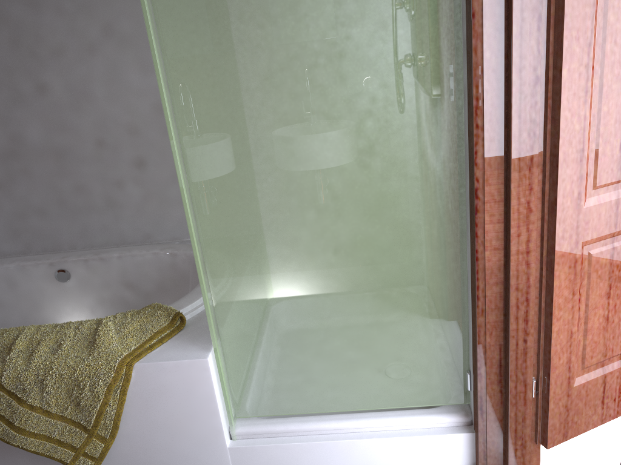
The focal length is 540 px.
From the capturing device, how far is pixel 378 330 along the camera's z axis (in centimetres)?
157

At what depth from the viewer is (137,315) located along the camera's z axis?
68.3 inches

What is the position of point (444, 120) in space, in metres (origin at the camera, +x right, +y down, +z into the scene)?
(0.34, -0.28, 1.35)

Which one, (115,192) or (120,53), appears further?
(115,192)

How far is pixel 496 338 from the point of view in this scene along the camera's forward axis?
4.73ft

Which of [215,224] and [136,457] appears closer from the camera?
[215,224]

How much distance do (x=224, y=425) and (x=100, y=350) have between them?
44 centimetres

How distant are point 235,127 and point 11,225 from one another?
1.76 meters

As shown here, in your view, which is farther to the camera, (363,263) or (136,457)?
(136,457)

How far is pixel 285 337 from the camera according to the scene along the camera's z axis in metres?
1.59

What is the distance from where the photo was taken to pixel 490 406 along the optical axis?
152 centimetres

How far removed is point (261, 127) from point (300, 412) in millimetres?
891

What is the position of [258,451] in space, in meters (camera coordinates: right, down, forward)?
(-0.16, 0.68, 1.67)

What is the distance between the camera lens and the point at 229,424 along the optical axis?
5.49 feet

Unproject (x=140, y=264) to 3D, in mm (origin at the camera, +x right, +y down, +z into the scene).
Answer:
(-762, 143, 2409)

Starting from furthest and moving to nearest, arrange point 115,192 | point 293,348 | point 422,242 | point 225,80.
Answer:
point 115,192
point 293,348
point 422,242
point 225,80

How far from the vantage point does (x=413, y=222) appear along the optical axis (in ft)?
4.75

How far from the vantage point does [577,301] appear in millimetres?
1376

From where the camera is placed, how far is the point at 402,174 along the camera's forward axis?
4.60 feet

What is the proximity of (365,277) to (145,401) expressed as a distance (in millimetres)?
768

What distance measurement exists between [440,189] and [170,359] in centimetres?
91

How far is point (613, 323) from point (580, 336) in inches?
4.5

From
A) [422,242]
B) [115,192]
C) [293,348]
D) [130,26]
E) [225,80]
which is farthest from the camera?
[115,192]
